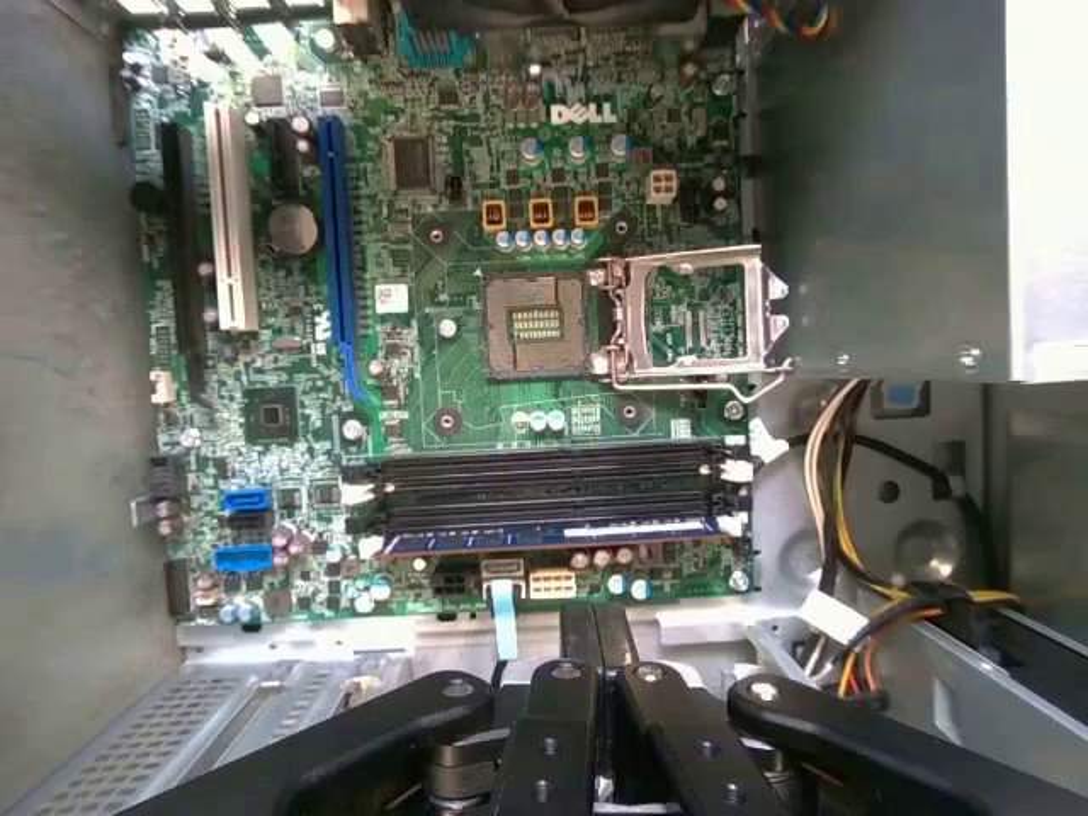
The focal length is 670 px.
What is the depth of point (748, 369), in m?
0.250
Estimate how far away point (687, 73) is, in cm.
26.7
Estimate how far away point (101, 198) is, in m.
0.250
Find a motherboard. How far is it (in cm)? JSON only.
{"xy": [402, 225], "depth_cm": 27.0}
